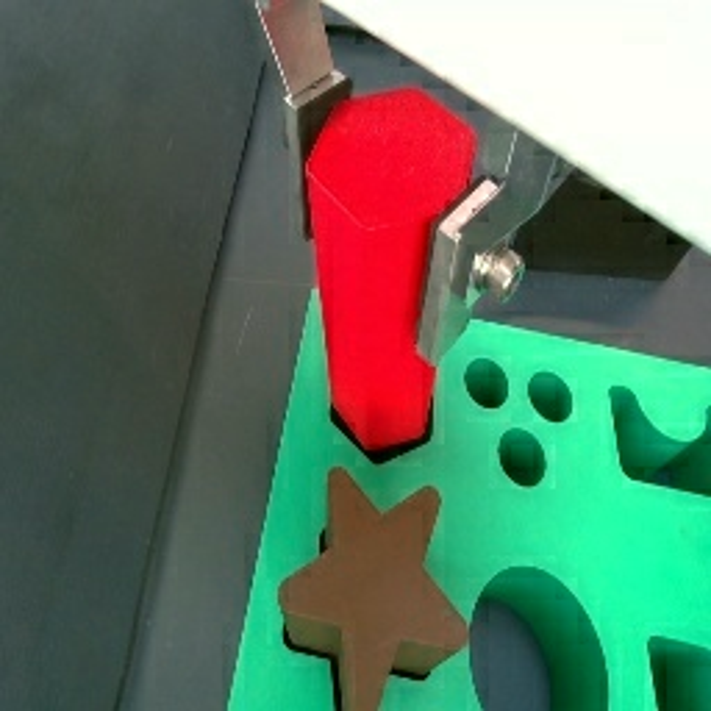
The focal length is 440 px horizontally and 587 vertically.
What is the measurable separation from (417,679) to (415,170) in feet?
0.435

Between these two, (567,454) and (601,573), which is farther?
(567,454)

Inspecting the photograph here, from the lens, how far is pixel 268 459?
24.5 centimetres

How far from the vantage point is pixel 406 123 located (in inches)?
5.28

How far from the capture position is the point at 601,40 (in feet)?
0.198

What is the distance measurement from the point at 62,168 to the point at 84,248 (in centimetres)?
3.4

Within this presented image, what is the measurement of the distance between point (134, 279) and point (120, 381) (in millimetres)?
47

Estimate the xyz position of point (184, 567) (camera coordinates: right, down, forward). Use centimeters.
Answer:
(-8.2, 8.0, 21.9)

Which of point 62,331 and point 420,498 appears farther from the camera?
point 62,331

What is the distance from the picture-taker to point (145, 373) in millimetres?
235

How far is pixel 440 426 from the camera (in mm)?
203

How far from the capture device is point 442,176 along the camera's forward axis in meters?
0.123

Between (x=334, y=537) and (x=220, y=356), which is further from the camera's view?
(x=220, y=356)

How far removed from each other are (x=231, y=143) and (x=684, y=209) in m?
0.326

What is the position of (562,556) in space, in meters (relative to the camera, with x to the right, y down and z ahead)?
(0.090, 0.062, 0.180)

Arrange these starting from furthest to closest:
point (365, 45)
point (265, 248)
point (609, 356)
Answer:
point (365, 45) > point (265, 248) > point (609, 356)

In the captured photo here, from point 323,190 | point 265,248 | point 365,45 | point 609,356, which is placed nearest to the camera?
point 323,190

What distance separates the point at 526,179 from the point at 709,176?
0.044m

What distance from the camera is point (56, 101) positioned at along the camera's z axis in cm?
22.8

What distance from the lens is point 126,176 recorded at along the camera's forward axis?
0.252 meters

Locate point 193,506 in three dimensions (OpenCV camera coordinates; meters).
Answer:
(-0.082, 0.060, 0.232)

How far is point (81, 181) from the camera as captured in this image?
0.229 meters

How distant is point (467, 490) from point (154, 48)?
0.955ft
